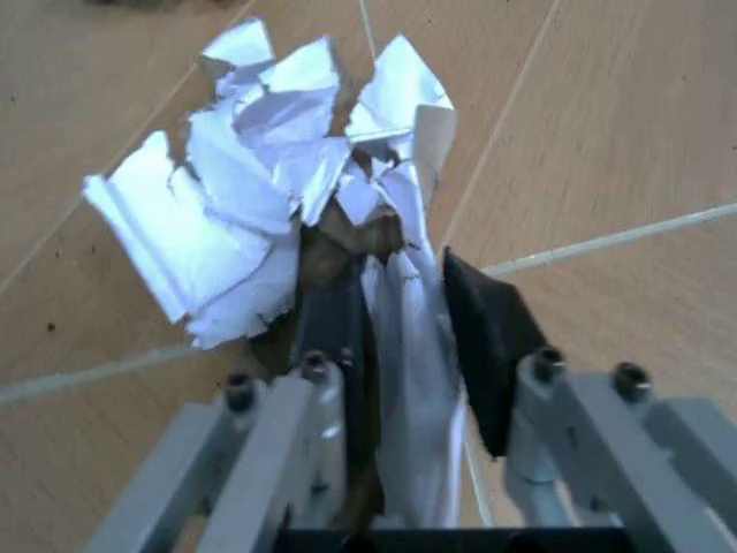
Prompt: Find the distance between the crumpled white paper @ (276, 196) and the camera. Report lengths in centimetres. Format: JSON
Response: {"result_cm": 12.8}

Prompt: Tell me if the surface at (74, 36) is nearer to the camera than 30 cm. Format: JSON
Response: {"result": true}

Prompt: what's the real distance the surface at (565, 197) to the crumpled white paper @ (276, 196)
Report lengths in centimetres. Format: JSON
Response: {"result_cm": 13.5}

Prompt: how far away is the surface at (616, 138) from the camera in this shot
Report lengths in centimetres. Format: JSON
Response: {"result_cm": 18.9}

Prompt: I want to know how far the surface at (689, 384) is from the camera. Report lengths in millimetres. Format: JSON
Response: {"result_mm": 151}

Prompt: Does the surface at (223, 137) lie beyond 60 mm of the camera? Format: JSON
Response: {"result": true}

